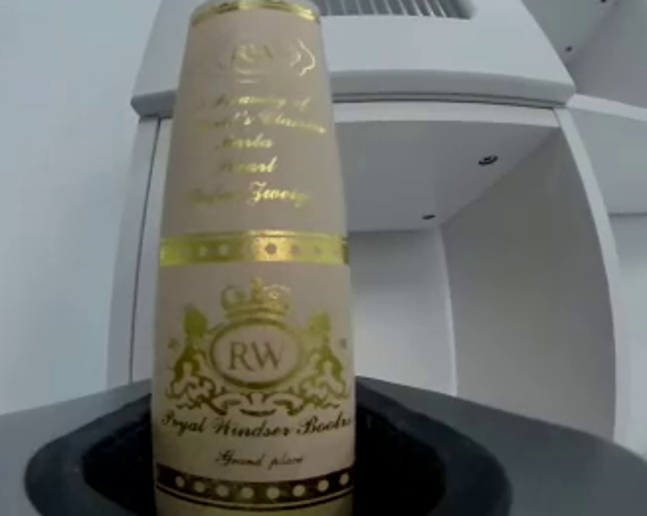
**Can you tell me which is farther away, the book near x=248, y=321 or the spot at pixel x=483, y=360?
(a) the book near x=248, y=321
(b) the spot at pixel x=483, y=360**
b

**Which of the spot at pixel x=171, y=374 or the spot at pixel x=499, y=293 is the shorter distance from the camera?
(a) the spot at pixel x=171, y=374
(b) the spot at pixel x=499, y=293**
a

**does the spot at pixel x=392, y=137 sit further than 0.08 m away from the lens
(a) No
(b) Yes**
b

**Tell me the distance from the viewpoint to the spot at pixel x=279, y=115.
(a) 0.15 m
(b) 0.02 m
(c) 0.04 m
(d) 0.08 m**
d

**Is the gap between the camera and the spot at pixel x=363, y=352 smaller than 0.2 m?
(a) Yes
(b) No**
b

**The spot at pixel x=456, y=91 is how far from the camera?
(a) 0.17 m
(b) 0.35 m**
a

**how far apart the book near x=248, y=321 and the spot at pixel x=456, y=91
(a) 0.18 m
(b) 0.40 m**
a

